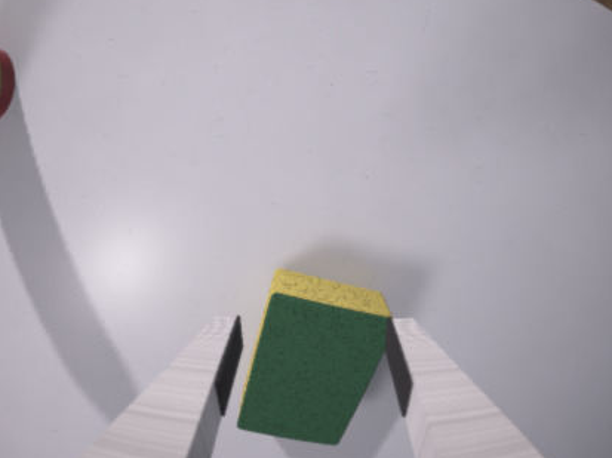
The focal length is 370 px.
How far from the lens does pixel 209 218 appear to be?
21.6 centimetres

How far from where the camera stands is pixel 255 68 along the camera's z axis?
19.0 centimetres

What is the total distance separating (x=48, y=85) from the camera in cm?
18.7

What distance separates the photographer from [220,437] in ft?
0.900

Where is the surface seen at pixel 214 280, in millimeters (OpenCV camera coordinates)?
(-58, 33, 228)

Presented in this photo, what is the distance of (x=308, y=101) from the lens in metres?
0.196

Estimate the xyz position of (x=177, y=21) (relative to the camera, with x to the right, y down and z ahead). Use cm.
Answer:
(-7.5, -11.6, 18.0)

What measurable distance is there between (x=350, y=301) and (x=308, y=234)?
46 mm

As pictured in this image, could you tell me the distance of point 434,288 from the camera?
0.233m

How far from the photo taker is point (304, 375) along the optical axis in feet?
0.675

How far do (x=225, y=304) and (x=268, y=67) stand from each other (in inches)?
5.79

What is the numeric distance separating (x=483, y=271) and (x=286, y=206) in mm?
138

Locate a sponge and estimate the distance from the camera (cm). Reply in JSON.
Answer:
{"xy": [311, 357], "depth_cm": 20.2}

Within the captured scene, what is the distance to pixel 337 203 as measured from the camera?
21.4 centimetres
